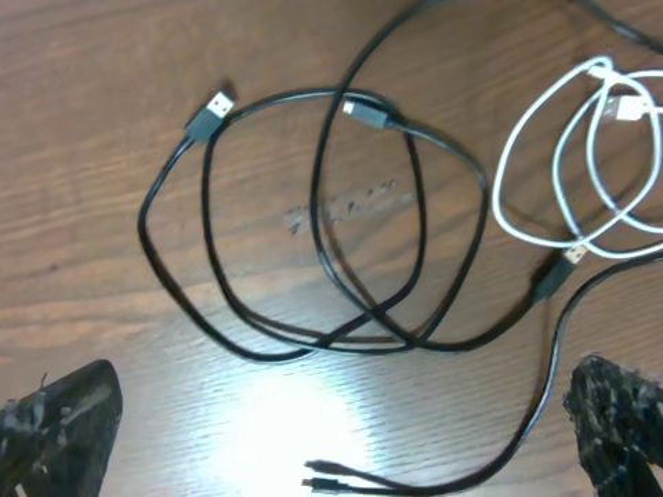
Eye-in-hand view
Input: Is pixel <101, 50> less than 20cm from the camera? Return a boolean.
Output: False
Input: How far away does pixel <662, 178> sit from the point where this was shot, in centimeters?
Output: 27.5cm.
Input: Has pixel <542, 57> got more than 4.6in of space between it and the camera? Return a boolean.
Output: True
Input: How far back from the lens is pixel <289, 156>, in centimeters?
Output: 28.4cm.
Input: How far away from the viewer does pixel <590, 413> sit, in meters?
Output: 0.087m.
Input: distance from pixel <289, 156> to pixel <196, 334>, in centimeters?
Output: 13.3cm.
